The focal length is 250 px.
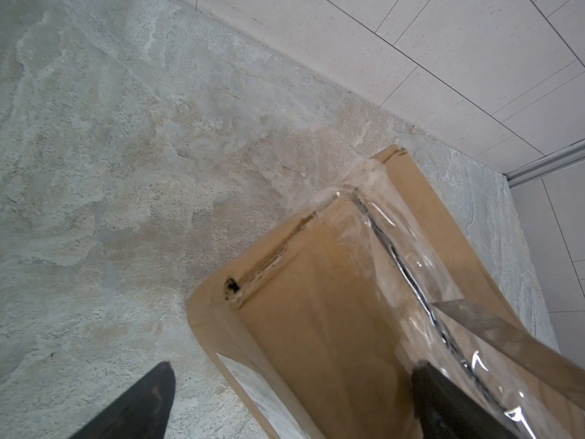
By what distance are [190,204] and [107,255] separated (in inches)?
2.99

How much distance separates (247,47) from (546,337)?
72.3 centimetres

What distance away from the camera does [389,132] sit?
1.449 feet

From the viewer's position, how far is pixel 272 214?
27.3 centimetres

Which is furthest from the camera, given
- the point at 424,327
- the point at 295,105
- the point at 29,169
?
the point at 295,105

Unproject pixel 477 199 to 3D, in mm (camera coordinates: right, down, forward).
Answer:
(388, -36, 517)

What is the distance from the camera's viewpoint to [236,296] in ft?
0.236

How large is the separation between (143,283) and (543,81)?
65.9 centimetres

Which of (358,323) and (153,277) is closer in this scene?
(358,323)

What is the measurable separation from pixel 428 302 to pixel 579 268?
0.715m

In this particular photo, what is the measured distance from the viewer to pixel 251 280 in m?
0.076

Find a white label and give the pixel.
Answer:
[256,396]

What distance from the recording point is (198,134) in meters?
0.263

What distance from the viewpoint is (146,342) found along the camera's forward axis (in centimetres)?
18.3

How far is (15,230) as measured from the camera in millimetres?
171

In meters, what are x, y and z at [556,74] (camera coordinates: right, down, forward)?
(0.440, -0.225, 0.426)

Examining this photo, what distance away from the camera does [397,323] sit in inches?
3.61

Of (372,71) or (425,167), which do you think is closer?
(372,71)
